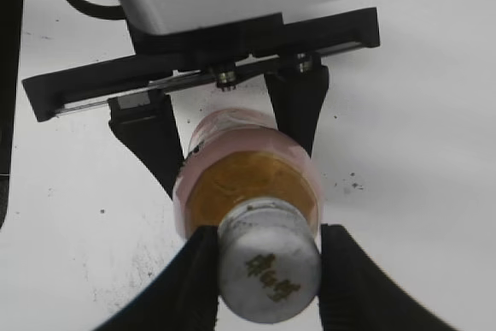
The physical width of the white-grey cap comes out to 2.5 cm.
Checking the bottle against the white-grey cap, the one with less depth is the white-grey cap.
